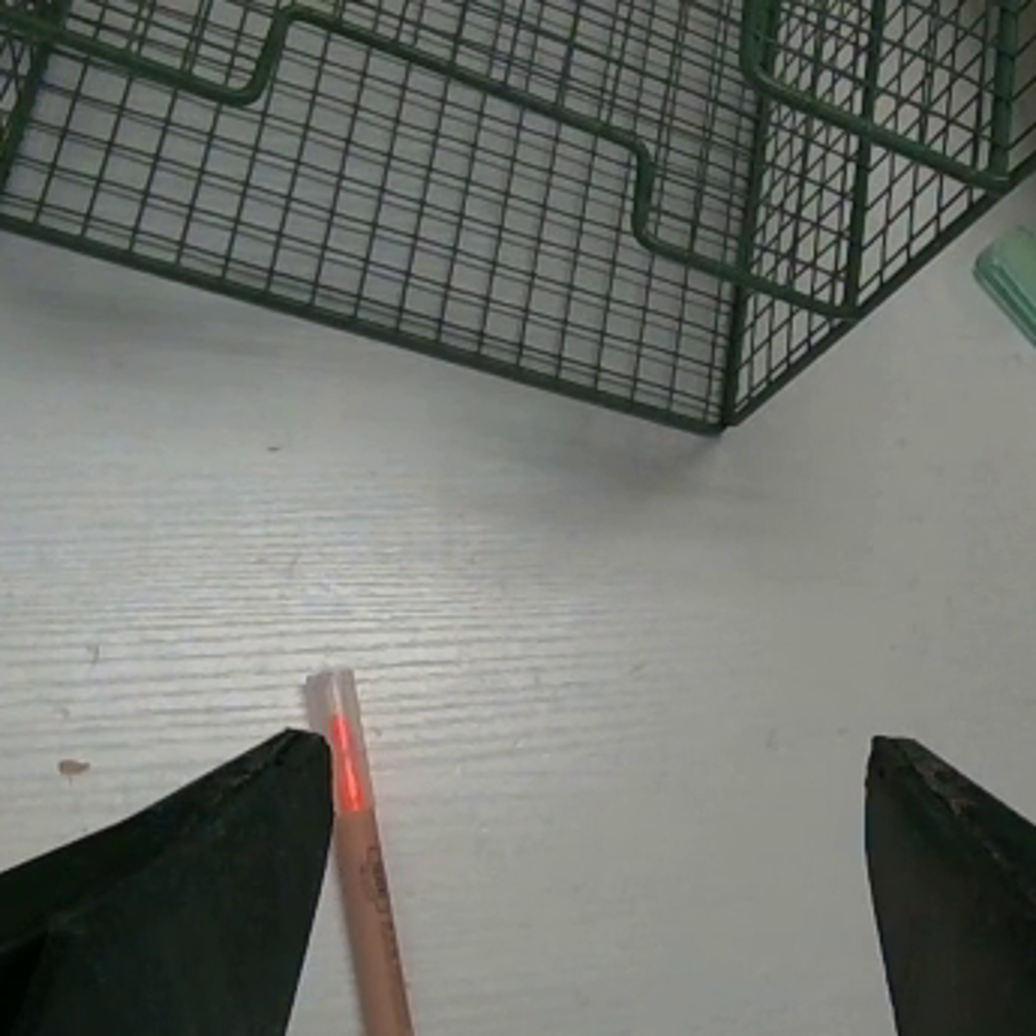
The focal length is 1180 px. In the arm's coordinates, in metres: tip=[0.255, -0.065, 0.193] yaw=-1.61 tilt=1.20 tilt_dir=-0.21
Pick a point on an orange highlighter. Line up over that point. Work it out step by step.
Orange highlighter: at (334, 692)
Going straight down, the gripper lands at: (341, 871)
Offset right in the image ≈ -0.006 m
Offset up in the image ≈ 0.048 m
Image right, in the arm's axes = (cos(yaw), sin(yaw)) = (cos(-1.61), sin(-1.61)) = (-0.039, -0.999)
Image up, in the arm's axes = (-sin(yaw), cos(yaw)) = (0.999, -0.039)
Move = offset right · image right + offset up · image up = -0.006 · (-0.039, -0.999) + 0.048 · (0.999, -0.039) = (0.048, 0.004) m
Goal = tip + move = (0.255, -0.065) + (0.048, 0.004) = (0.303, -0.061) m
Distance to move = √(0.048² + 0.004²) = 0.048 m
Already lined up (within 0.02 m)? 0.048 ≥ 0.02, so no
